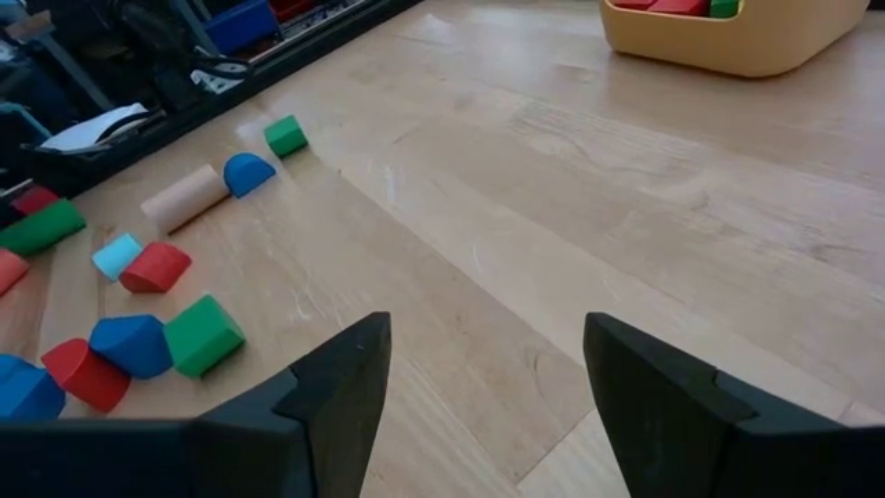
**Question:** How long is the plain wood cylinder located at column 198, row 191 in actual size in cm?
**Answer:** 5.9

**Question:** Ignore everything else; how wide is the plain wood cylinder located at column 198, row 191 in cm?
**Answer:** 2.8

**Question:** Let me check the distance from the green cube located at column 203, row 334 to the plain wood cylinder located at column 198, row 191. Answer in cm.
**Answer:** 17.6

**Question:** From this vantage point, how far off is the plain wood cylinder located at column 198, row 191 in cm?
**Answer:** 35.6

